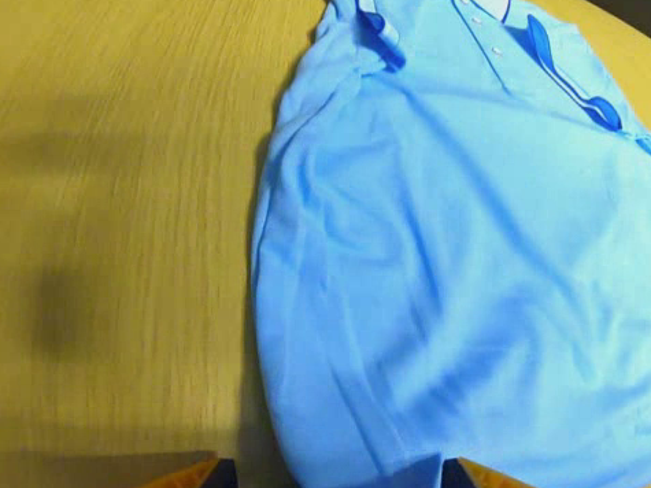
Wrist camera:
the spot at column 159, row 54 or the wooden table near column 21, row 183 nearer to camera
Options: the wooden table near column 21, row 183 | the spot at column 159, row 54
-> the wooden table near column 21, row 183
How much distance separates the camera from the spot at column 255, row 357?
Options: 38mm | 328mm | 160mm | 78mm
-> 160mm
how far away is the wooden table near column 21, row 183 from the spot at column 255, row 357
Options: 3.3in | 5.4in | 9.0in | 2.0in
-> 5.4in
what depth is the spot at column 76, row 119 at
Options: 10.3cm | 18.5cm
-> 18.5cm
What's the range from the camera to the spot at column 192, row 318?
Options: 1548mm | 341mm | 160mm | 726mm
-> 160mm
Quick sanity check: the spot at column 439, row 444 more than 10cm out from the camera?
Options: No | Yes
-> Yes
